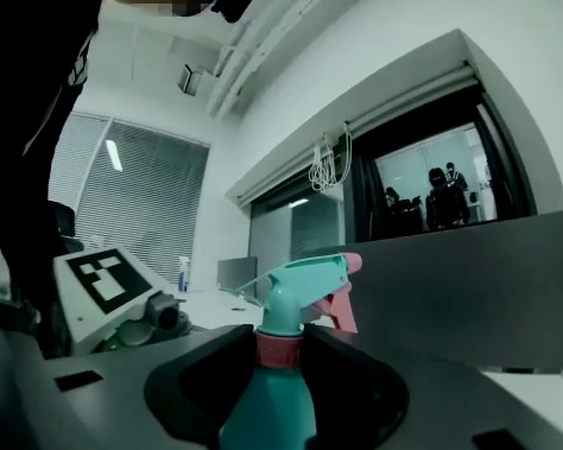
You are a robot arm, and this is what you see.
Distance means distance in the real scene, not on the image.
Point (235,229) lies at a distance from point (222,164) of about 77.9 centimetres.
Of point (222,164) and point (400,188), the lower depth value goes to point (400,188).
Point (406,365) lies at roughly 25.1 centimetres from the camera.
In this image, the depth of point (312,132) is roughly 103.3 centimetres.
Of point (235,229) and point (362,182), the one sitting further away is point (235,229).
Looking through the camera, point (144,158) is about 153.5 centimetres away.
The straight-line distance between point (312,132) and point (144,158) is 167.0 centimetres.
